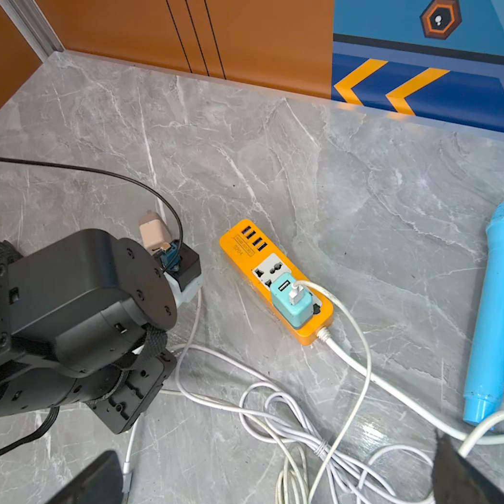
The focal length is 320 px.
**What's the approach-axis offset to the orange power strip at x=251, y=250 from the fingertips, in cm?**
30.1 centimetres.

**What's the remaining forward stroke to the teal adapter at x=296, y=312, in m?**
0.197 metres.

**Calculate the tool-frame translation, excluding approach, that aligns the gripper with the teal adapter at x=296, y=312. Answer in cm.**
1.4 centimetres right; 7.0 centimetres down.

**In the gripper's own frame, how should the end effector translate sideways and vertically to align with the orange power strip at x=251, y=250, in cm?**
3.6 centimetres left; 5.3 centimetres down.

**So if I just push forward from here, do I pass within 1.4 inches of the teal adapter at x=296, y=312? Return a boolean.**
False

